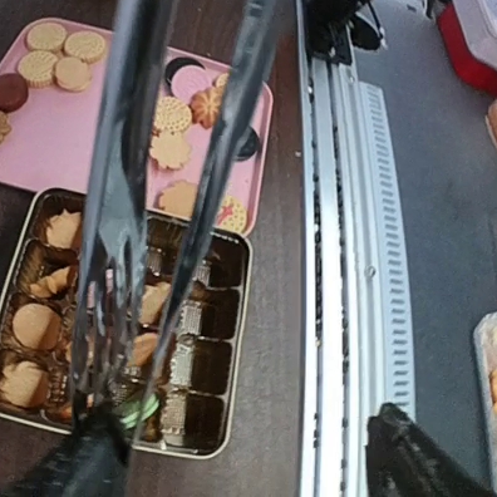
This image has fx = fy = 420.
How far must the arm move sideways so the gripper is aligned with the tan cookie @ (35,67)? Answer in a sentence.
The lateral offset of the tan cookie @ (35,67) from the gripper fingertips is 22.7 cm to the left.
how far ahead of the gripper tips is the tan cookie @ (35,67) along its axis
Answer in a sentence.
The axial distance from the jaws to the tan cookie @ (35,67) is 36.1 cm.
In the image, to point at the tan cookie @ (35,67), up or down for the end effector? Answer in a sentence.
To point straight at the tan cookie @ (35,67), the robot's hand shifts in its camera picture up.
